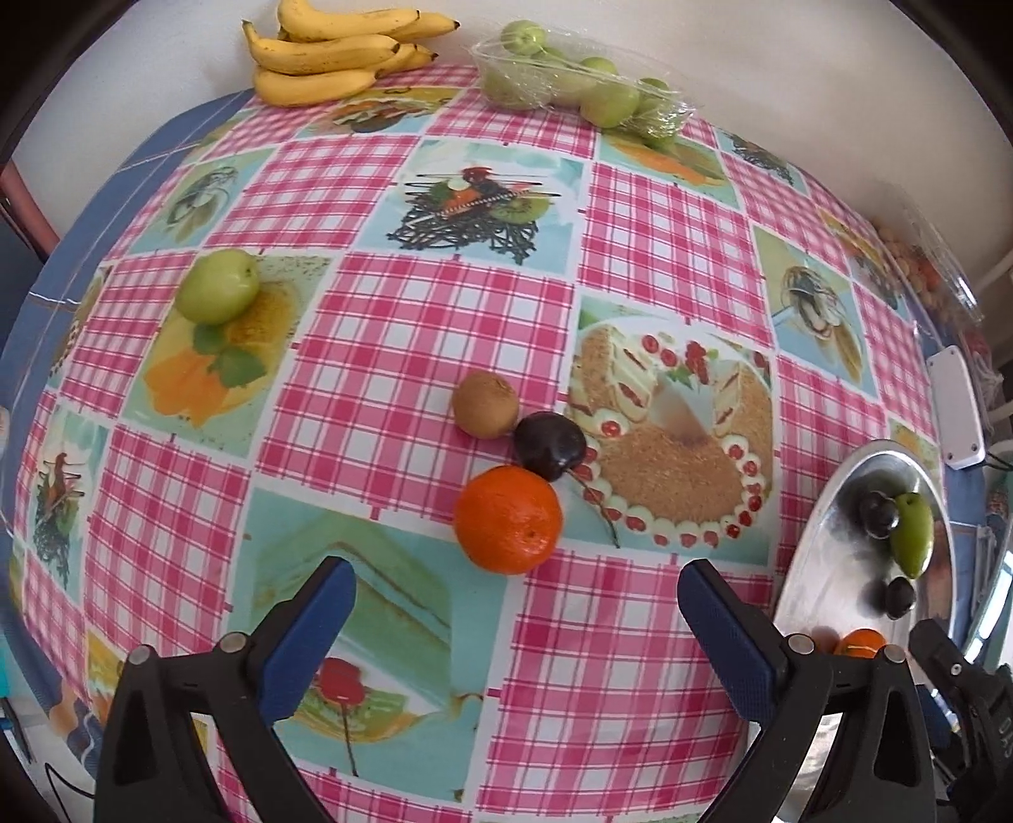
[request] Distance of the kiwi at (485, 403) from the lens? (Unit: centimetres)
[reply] roughly 13.6 centimetres
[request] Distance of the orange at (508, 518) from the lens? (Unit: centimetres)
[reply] roughly 11.7 centimetres
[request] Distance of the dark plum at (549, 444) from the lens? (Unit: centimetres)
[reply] roughly 13.6 centimetres
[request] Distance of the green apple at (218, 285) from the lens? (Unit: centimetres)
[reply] roughly 13.3 centimetres
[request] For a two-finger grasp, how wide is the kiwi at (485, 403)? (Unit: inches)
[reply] roughly 1.0 inches
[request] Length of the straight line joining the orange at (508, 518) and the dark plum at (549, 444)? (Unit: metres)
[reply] roughly 0.033 metres
